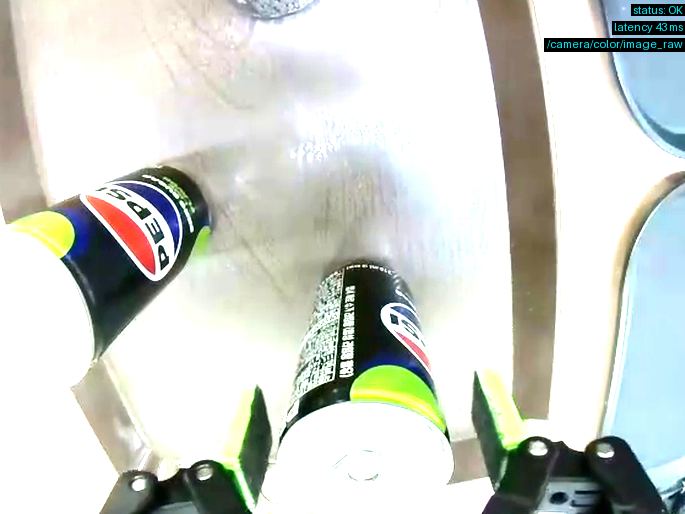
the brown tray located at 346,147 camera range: 20.6 cm
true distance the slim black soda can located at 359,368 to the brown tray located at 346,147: 11.3 cm
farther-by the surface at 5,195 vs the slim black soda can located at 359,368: 6.7 cm
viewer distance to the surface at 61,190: 21.6 cm
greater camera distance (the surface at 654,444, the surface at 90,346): the surface at 654,444
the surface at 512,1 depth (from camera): 17.4 cm
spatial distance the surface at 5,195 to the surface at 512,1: 28.4 cm
